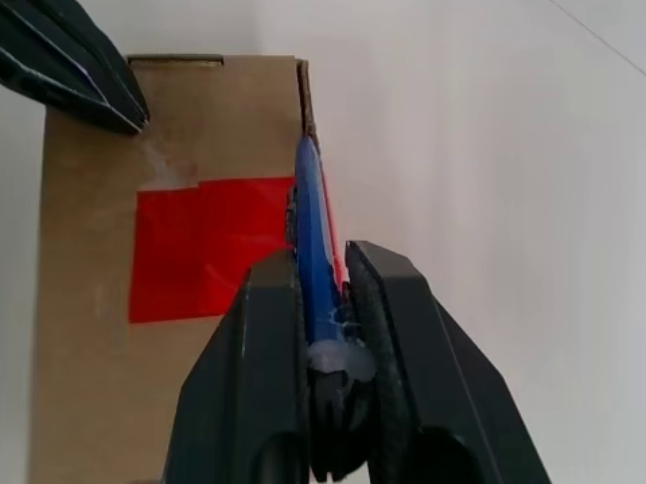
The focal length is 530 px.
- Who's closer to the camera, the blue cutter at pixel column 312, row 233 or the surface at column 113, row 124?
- The blue cutter at pixel column 312, row 233
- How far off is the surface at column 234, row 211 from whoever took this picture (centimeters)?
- 16.5 centimeters
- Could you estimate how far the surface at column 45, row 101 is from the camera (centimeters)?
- 14.4 centimeters
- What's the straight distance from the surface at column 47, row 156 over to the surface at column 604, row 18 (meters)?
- 0.313 meters
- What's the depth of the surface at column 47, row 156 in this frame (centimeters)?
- 16.1 centimeters
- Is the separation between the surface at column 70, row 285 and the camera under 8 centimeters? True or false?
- False
